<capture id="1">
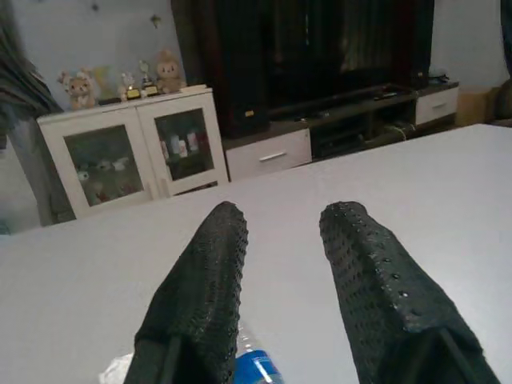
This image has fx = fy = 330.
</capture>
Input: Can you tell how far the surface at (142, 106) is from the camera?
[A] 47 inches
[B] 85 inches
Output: A
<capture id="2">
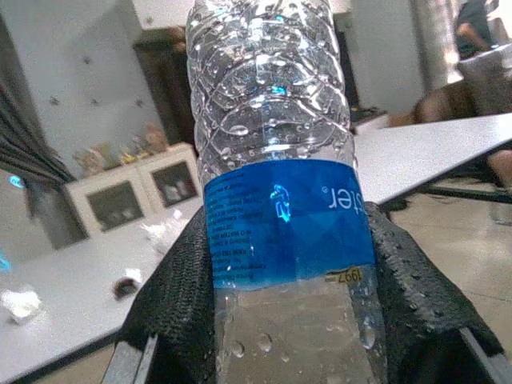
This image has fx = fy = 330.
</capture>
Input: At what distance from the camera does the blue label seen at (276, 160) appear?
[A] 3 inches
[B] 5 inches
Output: A
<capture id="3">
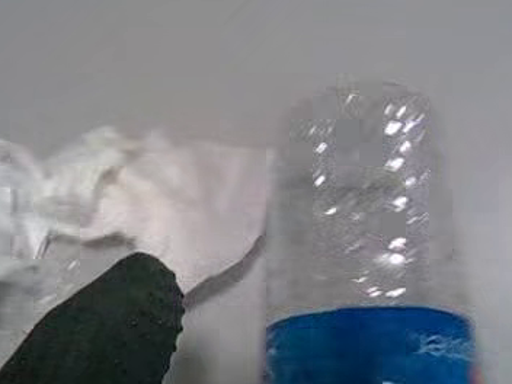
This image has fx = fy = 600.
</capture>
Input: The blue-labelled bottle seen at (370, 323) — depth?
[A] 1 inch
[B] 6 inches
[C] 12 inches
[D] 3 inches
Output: B
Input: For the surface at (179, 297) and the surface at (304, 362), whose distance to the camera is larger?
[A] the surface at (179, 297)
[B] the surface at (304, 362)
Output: B
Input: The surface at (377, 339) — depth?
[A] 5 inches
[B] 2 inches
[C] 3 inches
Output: A
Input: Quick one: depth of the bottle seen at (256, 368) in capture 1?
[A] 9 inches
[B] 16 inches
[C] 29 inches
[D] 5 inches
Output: A
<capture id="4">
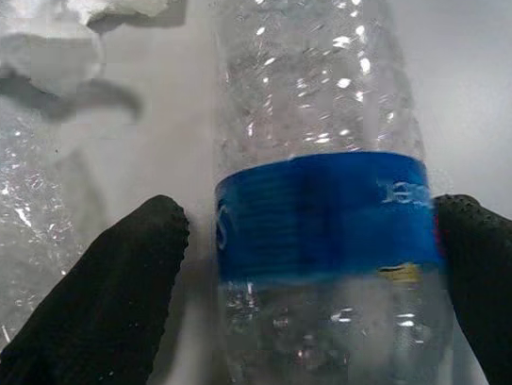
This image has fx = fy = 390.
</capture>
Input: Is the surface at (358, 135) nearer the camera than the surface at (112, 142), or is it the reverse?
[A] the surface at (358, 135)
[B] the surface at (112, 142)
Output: A
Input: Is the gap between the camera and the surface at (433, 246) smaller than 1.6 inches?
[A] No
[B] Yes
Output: A
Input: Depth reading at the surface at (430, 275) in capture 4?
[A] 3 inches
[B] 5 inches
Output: A
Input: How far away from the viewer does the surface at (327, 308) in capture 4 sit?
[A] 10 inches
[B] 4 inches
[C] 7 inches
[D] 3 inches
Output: D
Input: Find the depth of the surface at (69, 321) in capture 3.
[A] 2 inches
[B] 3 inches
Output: B
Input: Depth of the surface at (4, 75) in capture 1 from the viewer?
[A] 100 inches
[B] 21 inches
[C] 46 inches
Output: C
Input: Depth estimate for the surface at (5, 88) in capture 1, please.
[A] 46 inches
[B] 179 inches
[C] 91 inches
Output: A
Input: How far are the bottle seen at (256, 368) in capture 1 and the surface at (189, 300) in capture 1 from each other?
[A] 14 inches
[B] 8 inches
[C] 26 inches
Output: B
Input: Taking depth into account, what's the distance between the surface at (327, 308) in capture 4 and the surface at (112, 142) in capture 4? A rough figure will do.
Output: 4 inches.
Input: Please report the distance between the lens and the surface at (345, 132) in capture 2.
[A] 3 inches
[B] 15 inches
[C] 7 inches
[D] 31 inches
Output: A
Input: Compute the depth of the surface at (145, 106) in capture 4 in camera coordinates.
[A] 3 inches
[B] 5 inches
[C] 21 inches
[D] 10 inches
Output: B
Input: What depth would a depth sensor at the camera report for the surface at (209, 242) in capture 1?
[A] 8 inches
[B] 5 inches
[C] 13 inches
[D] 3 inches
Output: D
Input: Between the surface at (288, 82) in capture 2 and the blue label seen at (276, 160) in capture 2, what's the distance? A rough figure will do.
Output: 1 inch.
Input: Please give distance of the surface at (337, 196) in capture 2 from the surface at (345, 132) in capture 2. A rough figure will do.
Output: 1 inch.
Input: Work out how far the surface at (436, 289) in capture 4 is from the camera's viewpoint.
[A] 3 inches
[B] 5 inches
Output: A
